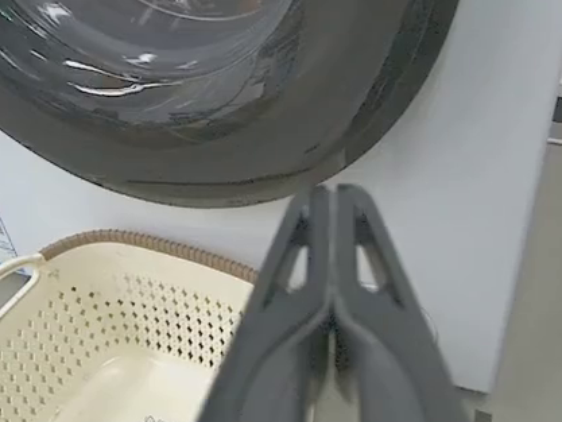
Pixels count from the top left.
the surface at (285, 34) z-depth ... 432 mm
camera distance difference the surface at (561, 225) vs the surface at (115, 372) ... 121 mm
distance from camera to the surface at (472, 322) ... 567 mm
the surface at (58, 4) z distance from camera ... 546 mm
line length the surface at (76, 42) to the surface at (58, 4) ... 37 mm
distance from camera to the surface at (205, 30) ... 507 mm
